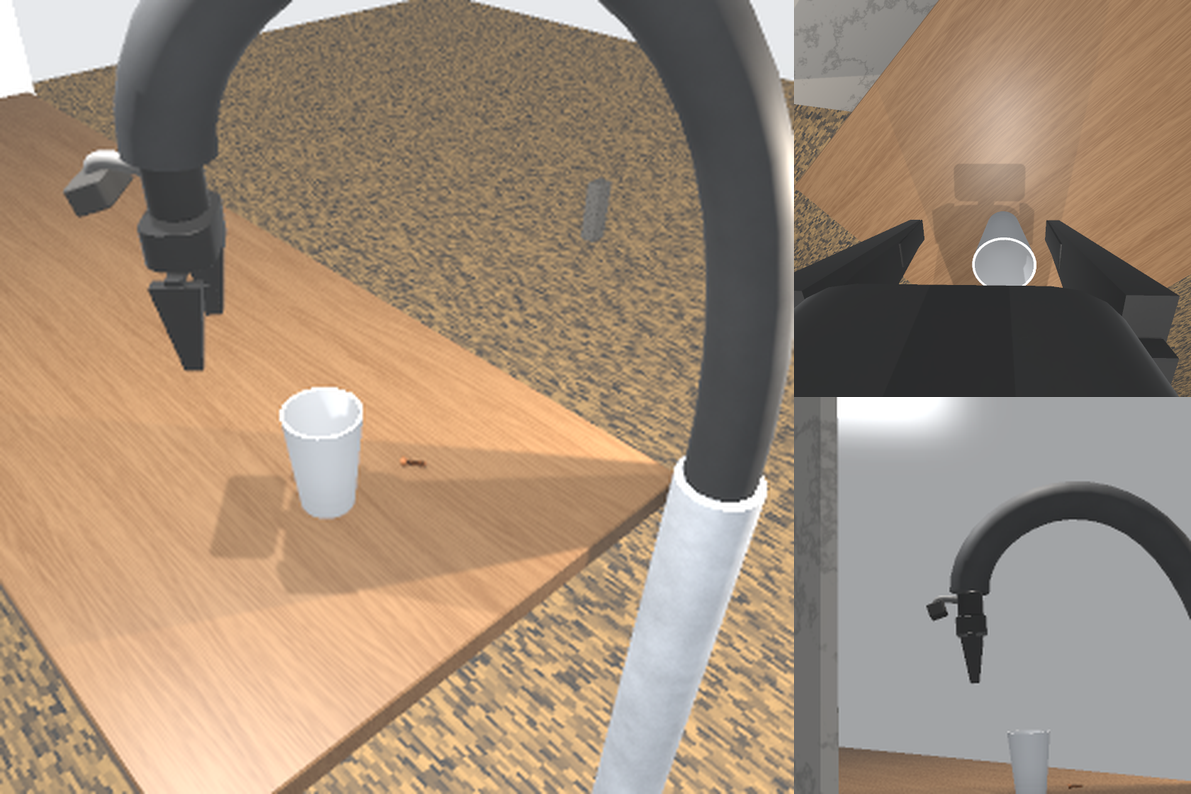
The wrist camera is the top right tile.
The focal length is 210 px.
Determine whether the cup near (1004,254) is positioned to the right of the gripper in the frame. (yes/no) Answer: Yes
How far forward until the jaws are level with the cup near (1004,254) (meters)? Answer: Roughly 0.163 meters.
